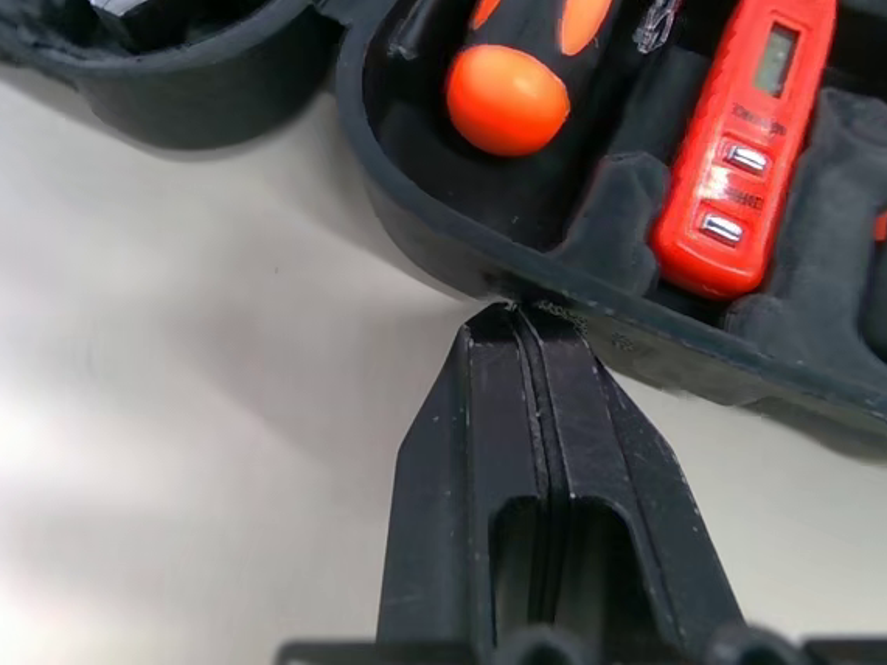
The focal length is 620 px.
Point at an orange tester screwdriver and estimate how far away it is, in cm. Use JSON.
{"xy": [720, 222], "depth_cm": 9.8}
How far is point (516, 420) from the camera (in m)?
0.066
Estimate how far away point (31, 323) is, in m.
0.105
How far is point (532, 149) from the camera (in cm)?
11.2
